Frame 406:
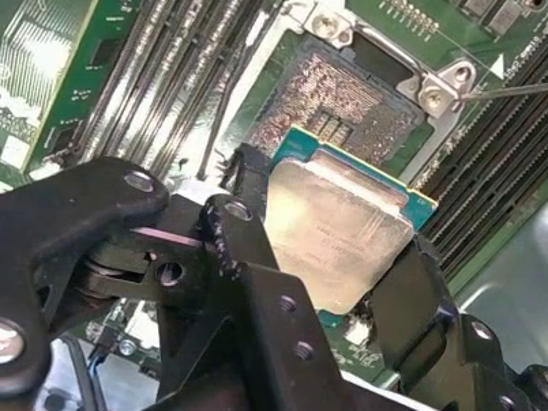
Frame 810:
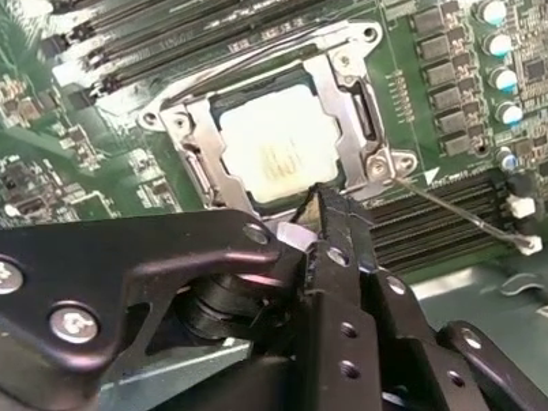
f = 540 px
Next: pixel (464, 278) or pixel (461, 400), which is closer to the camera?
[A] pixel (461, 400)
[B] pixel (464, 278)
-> A
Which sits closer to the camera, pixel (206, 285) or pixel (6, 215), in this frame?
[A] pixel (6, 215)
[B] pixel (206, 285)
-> B
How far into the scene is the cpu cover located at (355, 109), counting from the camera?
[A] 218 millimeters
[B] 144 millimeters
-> A
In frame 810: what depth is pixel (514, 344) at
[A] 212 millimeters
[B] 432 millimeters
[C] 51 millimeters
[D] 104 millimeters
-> A
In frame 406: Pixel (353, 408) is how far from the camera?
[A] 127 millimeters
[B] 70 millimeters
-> B
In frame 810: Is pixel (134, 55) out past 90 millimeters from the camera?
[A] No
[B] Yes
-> B
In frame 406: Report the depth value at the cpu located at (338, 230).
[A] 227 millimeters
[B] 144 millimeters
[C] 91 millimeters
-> B
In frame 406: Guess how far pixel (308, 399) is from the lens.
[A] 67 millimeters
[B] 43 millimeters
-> A
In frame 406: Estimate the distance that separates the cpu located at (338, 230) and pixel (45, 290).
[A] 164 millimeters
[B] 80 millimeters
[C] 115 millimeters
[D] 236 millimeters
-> B
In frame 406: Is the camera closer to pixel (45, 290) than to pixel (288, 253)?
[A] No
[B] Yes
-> B
